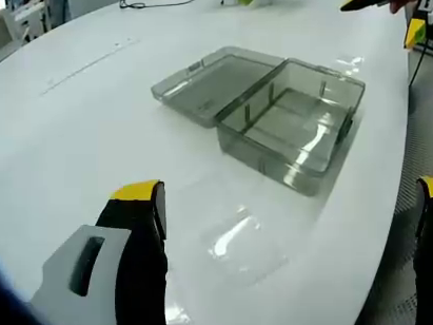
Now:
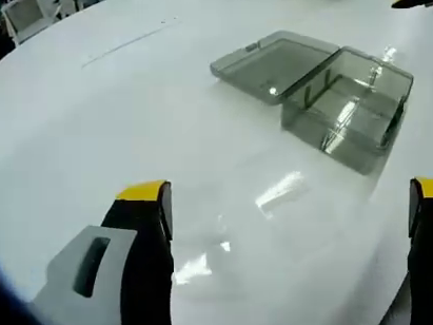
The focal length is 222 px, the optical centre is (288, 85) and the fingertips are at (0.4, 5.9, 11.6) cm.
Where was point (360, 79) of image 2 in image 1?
[309, 91]
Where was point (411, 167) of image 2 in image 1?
[366, 183]
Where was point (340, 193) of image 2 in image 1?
[285, 218]
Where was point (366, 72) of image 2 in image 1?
[314, 83]
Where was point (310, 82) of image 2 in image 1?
[249, 100]
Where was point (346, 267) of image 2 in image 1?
[297, 293]
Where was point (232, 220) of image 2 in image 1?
[173, 248]
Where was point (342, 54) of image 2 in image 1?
[287, 66]
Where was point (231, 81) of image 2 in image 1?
[170, 105]
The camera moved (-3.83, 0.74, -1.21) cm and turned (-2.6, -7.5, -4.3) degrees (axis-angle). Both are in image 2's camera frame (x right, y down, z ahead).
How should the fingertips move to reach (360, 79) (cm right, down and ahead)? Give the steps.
Same point in image 1: (309, 91)
Lens distortion: too large to triangulate
Depth ≈ 33.1 cm
Right of the camera ≈ 11.2 cm
Down from the camera ≈ -0.9 cm
Offset = (right, down, depth) - fingertips = (11.2, -0.9, 33.1) - (0.4, 5.9, 11.6) = (10.8, -6.8, 21.5) cm
Between the fingers? no
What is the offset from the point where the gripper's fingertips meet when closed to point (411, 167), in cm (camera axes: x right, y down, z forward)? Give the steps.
Same point in image 1: (366, 183)
Lens distortion: too large to triangulate
Depth ≈ 21.5 cm
Right of the camera ≈ 14.2 cm
Down from the camera ≈ 9.4 cm
Offset = (right, down, depth) - fingertips = (14.2, 9.4, 21.5) - (0.4, 5.9, 11.6) = (13.8, 3.5, 9.9) cm
Between the fingers? no
